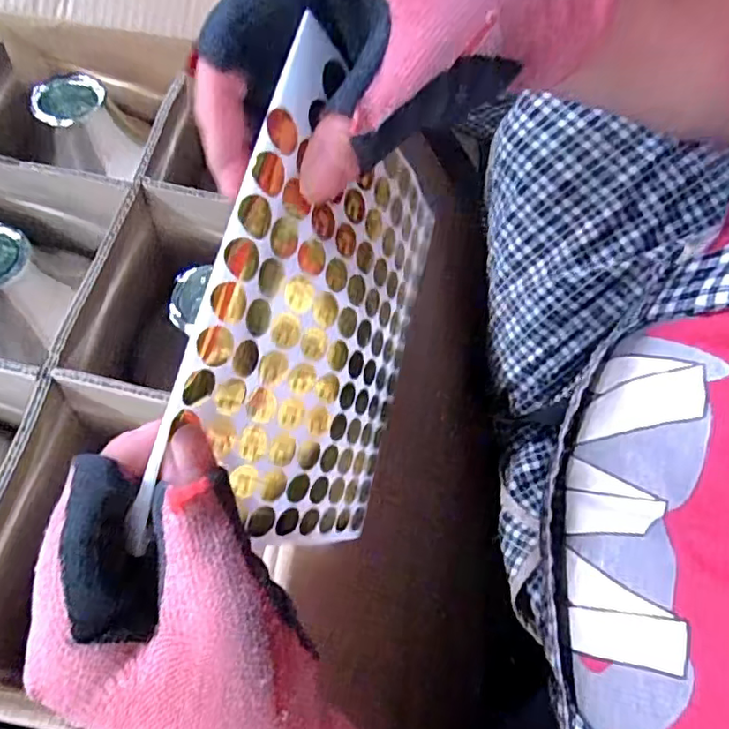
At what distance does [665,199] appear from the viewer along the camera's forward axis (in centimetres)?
37.9

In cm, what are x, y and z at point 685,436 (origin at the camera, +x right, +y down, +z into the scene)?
(11.5, 2.7, 21.9)

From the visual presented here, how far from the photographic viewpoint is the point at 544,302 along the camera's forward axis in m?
0.402

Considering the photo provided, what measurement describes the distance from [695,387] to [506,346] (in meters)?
0.212

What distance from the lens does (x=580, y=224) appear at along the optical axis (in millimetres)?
393

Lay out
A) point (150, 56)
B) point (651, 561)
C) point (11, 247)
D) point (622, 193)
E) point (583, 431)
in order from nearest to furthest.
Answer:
point (651, 561) → point (583, 431) → point (11, 247) → point (622, 193) → point (150, 56)

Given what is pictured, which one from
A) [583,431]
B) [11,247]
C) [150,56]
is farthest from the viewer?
[150,56]

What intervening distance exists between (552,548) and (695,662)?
7.0 centimetres

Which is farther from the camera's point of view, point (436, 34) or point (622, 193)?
point (622, 193)

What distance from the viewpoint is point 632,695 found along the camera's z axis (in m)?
0.205

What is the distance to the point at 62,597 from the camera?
0.442ft

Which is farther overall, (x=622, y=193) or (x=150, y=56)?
(x=150, y=56)

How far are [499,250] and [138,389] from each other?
273 millimetres

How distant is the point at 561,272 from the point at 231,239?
0.287m

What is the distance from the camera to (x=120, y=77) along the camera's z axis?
46.8cm

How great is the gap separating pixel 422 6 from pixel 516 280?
270 mm

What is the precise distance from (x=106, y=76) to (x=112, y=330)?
22.6 cm

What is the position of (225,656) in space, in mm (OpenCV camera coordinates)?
(-35, 72, 139)

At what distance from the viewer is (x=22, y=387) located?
0.302m

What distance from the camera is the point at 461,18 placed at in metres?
0.175

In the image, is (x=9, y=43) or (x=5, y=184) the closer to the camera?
(x=5, y=184)

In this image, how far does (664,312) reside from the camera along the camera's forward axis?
24.9 centimetres

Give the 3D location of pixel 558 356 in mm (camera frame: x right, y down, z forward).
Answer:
(130, -5, 406)
